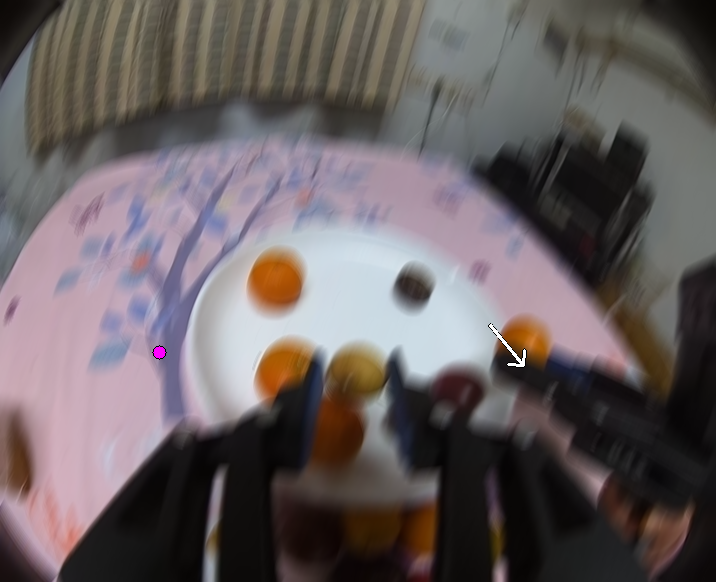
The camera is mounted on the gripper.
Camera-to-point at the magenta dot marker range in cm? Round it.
Its depth is about 17 centimeters.
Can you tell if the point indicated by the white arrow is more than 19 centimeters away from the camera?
no
